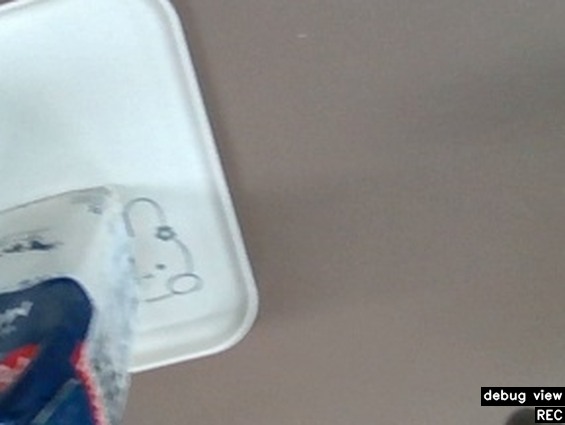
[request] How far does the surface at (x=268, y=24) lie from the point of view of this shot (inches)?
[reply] ~15 inches
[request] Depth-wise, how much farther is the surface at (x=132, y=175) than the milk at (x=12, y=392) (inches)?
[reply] ~6 inches
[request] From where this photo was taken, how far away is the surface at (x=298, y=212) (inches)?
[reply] ~17 inches
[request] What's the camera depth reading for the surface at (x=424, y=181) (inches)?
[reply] ~17 inches
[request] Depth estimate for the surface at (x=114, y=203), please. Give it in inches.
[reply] ~16 inches
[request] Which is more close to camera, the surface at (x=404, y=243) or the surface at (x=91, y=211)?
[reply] the surface at (x=91, y=211)
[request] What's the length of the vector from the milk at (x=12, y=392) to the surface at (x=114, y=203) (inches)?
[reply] ~7 inches
